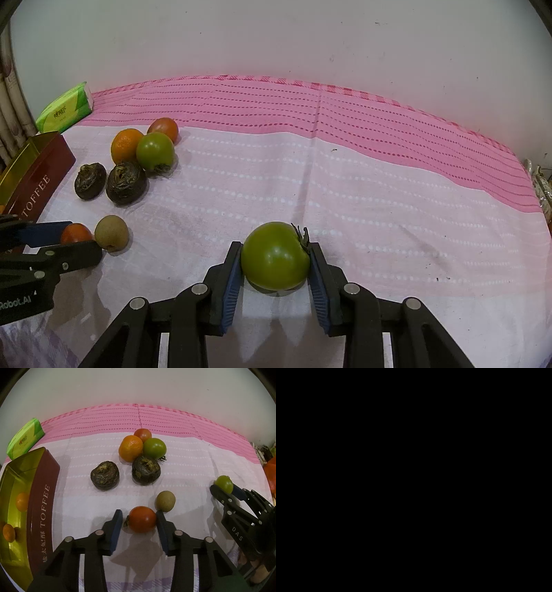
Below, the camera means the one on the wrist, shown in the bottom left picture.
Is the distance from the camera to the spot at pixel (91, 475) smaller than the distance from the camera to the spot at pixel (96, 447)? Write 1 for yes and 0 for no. 1
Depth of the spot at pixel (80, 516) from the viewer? approx. 11.9 cm
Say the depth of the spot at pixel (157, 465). approx. 13.8 cm
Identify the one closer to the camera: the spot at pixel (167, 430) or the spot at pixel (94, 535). the spot at pixel (94, 535)
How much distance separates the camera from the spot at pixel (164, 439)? approx. 19.5 cm
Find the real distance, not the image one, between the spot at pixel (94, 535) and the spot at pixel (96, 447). approx. 15.3 cm
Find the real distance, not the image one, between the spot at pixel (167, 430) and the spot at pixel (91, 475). approx. 18.5 cm
